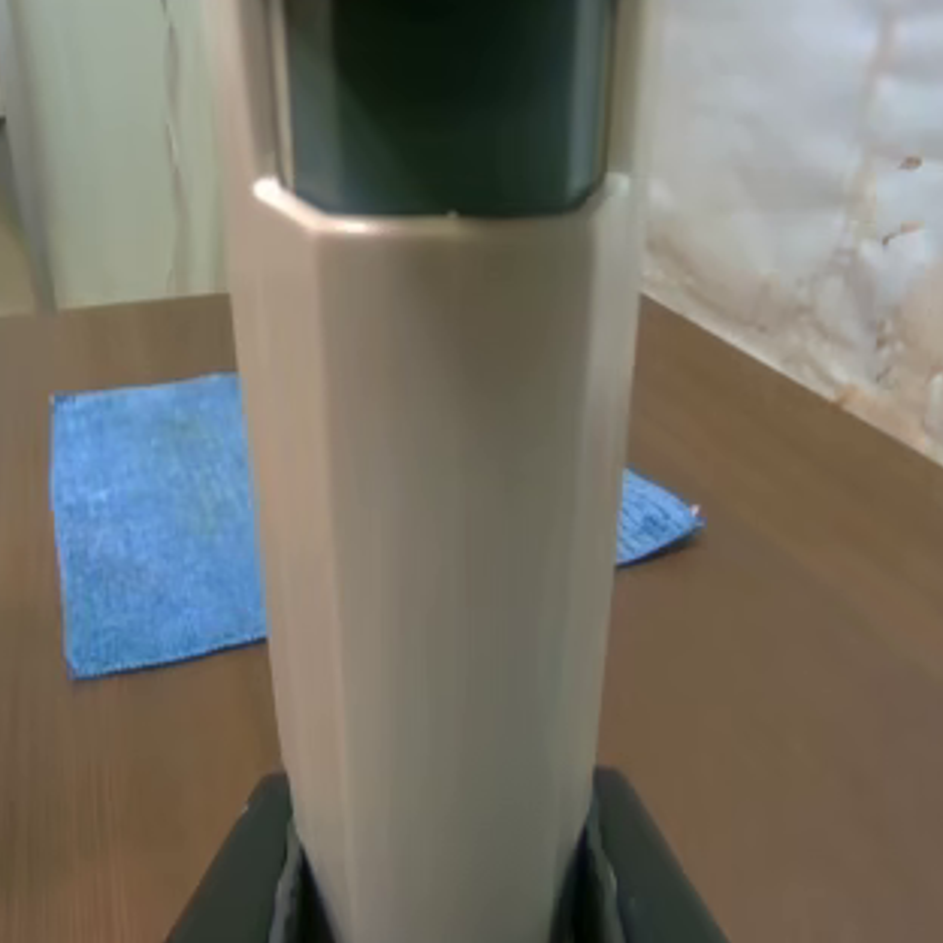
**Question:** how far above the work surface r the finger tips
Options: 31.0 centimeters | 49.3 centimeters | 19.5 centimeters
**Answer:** 19.5 centimeters

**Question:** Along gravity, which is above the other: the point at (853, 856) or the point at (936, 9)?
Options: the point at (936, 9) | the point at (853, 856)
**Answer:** the point at (936, 9)

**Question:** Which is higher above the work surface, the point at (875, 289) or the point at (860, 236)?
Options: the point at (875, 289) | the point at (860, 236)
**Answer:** the point at (860, 236)

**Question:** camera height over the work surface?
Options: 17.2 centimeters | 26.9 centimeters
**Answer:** 26.9 centimeters

